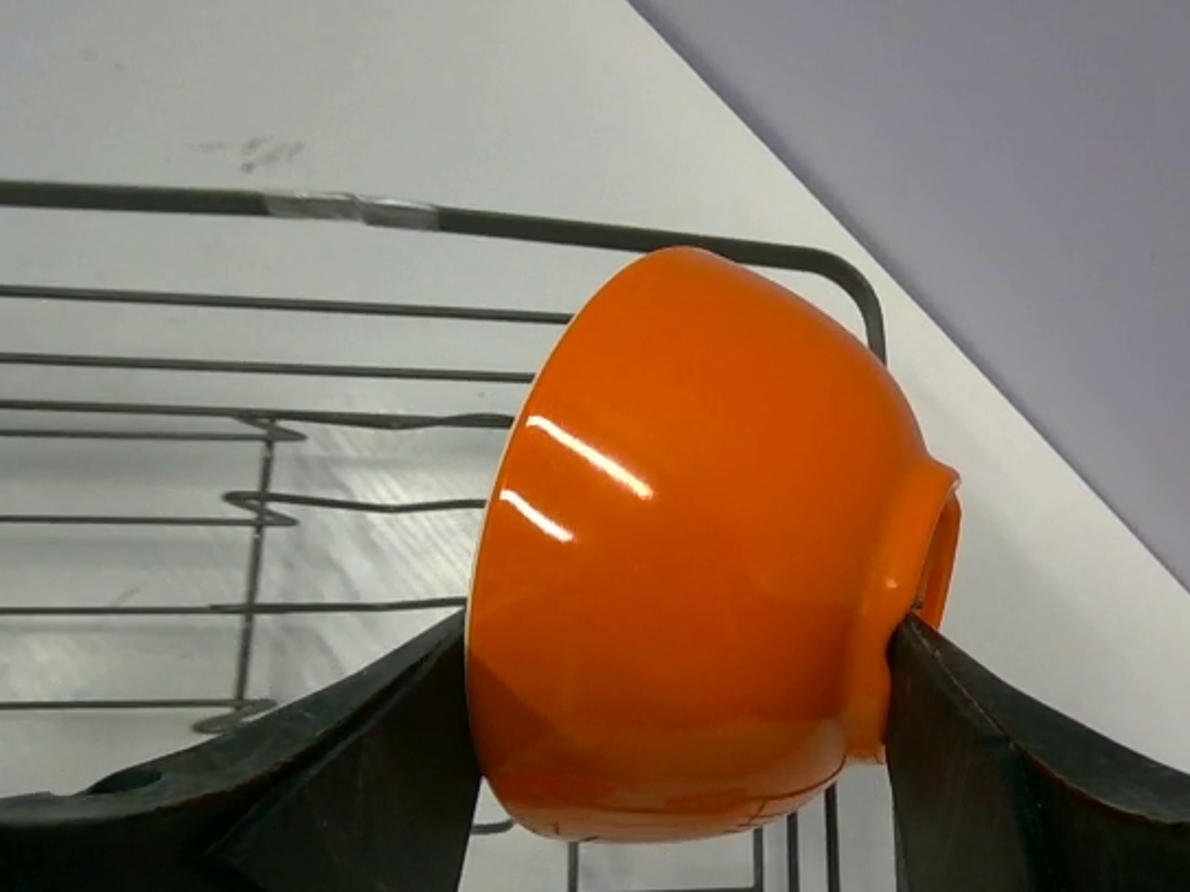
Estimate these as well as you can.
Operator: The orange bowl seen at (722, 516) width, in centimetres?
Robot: about 6.2 centimetres
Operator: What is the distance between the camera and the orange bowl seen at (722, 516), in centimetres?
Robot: about 12.0 centimetres
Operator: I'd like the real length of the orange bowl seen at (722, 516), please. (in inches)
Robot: about 3.7 inches
